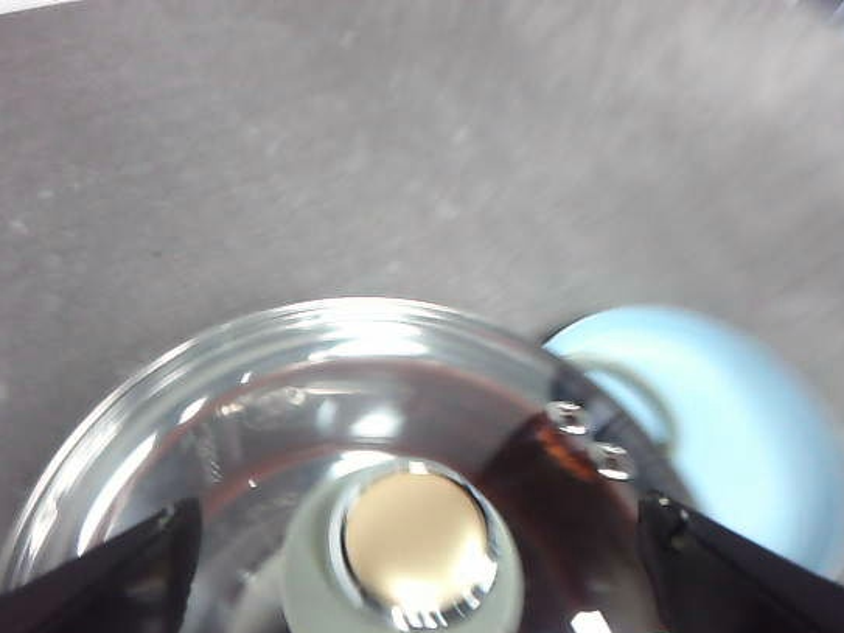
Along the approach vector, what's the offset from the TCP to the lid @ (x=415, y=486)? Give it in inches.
2.6
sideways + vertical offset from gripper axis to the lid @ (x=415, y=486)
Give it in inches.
0.1 to the left, 1.0 down
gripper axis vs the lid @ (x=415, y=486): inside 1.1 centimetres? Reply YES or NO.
NO
